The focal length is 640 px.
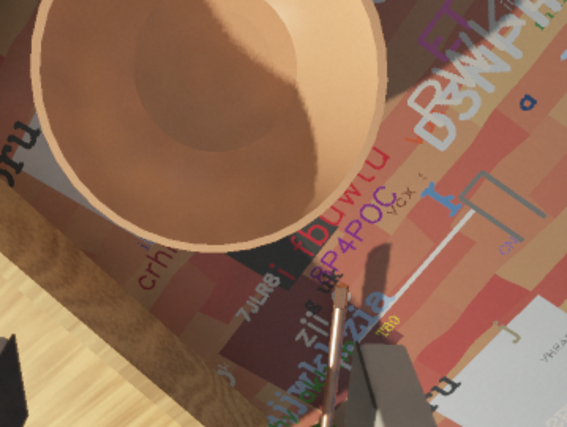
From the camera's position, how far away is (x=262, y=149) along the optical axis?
25.9cm

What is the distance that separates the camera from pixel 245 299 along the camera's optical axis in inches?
11.48

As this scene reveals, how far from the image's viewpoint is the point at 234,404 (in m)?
0.30

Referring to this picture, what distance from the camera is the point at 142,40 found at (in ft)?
0.80

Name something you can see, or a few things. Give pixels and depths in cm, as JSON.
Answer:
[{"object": "bowl", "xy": [209, 70], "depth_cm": 25.0}]

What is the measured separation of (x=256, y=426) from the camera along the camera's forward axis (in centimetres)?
30.2

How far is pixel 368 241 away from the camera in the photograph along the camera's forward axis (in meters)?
0.28

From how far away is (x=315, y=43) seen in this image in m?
0.24

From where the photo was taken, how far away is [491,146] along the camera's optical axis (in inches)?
10.61

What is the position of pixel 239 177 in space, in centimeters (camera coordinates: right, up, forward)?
(-1.8, 1.4, 25.7)
